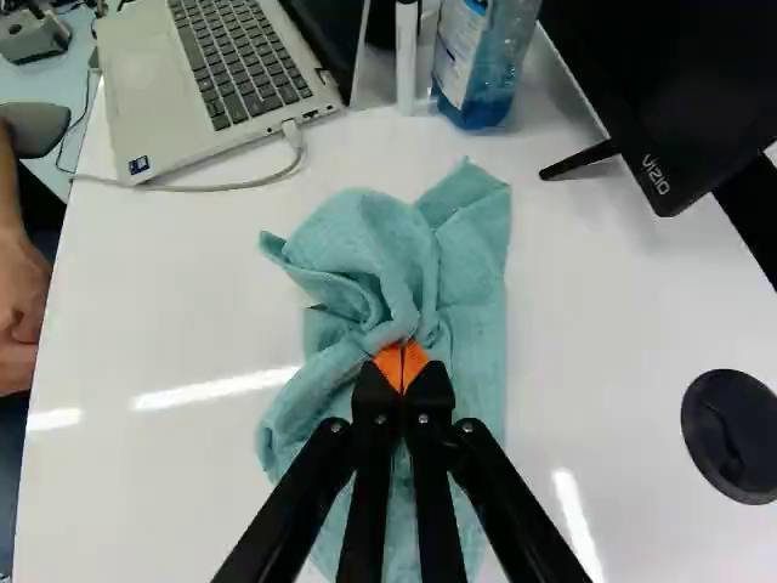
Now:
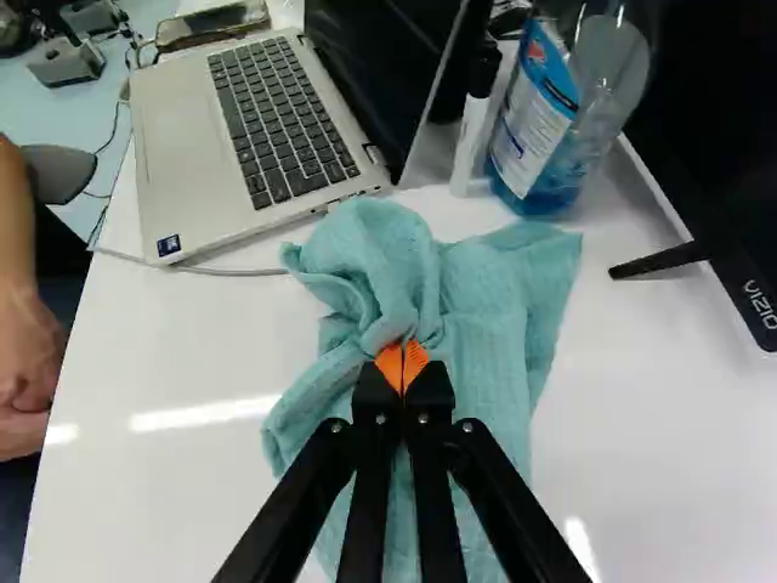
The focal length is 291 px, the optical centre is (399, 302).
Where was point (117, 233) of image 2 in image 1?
[91, 160]
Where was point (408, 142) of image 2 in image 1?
[353, 61]
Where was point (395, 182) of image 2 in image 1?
[346, 103]
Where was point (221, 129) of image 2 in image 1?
[182, 62]
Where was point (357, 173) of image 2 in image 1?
[310, 94]
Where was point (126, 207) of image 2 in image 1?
[99, 140]
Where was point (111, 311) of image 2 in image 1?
[92, 225]
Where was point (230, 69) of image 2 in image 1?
[189, 10]
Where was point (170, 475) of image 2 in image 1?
[153, 348]
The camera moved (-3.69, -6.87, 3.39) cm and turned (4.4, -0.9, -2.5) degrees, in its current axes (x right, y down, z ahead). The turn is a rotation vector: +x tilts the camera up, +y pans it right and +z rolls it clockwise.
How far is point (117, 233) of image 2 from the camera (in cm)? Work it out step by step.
Same point in image 1: (91, 160)
Lens distortion: too large to triangulate
Depth by eye: about 26.1 cm
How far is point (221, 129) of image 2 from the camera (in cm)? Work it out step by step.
Same point in image 1: (182, 62)
Lens distortion: too large to triangulate
Depth by eye: about 30.1 cm
